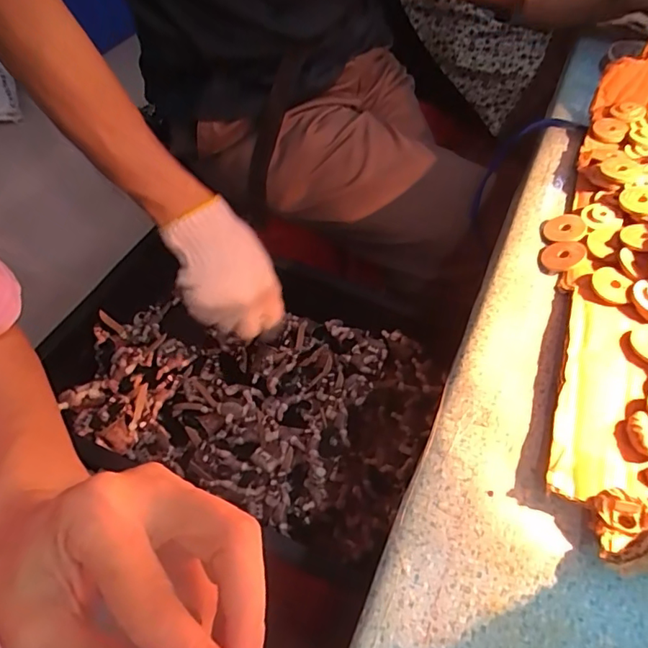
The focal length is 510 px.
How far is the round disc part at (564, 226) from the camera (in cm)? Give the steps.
Edges: (541, 229), (586, 226)
Real size ≈ 3.3 cm
Size in the image = √((586 − 541)² + (229 − 226)²) = 45 px
Distance = focal length × real size / size in the image = 510 × 3.3 / 45 = 37.4 cm
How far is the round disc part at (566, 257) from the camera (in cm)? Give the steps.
Edges: (539, 261), (587, 251)
Real size ≈ 3.3 cm
Size in the image = √((587 − 539)² + (261 − 251)²) = 49 px
Distance = focal length × real size / size in the image = 510 × 3.3 / 49 = 34.3 cm
